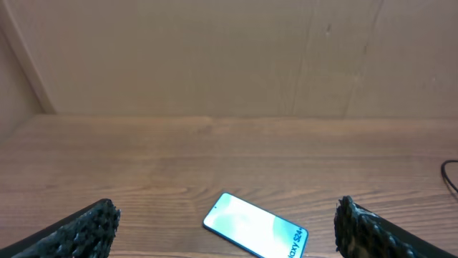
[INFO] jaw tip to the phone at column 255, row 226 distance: 0.304 m.
